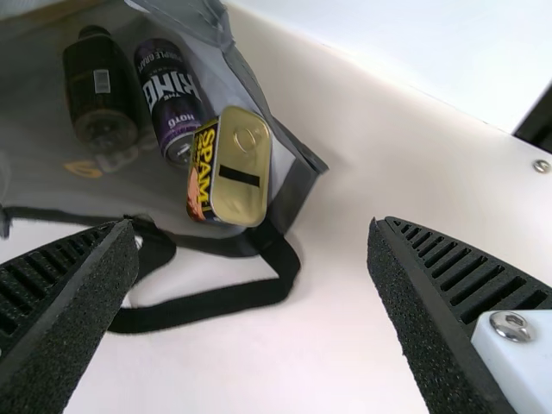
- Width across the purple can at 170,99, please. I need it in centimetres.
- Just about 5.1 cm.
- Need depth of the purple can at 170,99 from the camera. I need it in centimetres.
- I'd estimate 32.8 cm.
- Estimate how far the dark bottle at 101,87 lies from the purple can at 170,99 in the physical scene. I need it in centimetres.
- About 8.3 cm.
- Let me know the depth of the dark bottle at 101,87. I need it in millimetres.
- About 348 mm.
